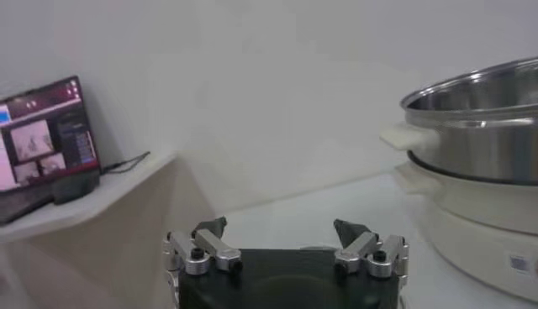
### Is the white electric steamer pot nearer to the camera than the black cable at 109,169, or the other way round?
The white electric steamer pot.

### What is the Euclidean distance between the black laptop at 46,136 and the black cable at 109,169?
18.4 cm.

